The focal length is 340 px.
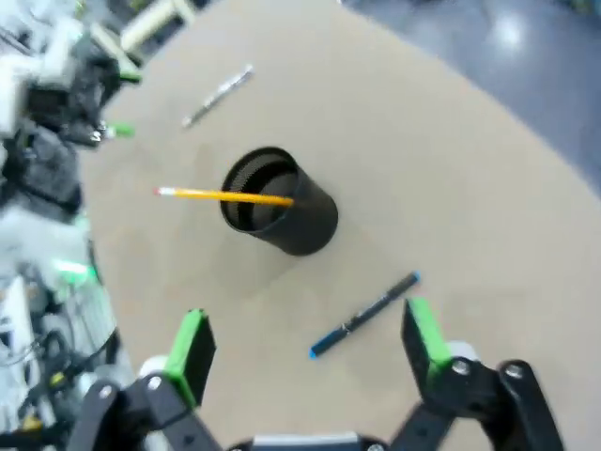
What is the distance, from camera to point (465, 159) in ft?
1.039

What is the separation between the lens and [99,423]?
0.070 metres

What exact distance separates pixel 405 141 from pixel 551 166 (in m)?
0.163

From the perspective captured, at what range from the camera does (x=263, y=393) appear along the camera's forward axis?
34.3cm

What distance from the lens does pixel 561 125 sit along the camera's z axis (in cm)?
100.3

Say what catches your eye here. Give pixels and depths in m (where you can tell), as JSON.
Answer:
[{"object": "pen holder", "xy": [282, 214]}, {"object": "orange pencil", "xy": [226, 196], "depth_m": 0.302}]

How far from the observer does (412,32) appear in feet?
4.570

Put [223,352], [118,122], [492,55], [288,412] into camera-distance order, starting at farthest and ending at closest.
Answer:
[492,55] > [118,122] > [223,352] > [288,412]

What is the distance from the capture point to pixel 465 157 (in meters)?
0.316

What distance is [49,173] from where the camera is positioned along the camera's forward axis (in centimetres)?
261.5

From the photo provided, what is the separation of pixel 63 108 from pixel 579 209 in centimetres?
60.0

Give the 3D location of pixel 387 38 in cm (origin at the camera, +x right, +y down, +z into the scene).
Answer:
(11.6, -26.2, 39.8)

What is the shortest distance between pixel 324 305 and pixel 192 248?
0.652ft

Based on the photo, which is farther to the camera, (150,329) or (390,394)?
(150,329)

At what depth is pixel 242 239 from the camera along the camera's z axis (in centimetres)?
40.1

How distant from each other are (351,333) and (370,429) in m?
0.100

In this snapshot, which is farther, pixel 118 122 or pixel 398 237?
pixel 118 122

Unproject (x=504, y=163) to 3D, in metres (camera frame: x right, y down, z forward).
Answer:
(0.206, -0.070, 0.297)
